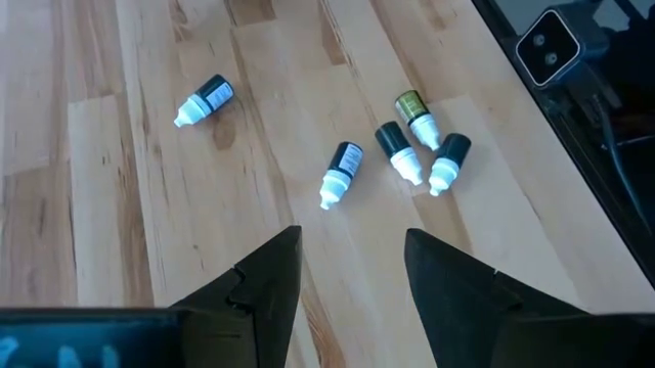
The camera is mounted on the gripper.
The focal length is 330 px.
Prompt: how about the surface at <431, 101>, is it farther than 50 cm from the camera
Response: no

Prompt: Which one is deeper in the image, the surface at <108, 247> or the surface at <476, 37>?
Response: the surface at <476, 37>

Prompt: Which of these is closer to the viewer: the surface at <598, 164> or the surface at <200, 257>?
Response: the surface at <200, 257>

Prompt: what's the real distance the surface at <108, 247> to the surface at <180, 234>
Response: ~4.6 cm

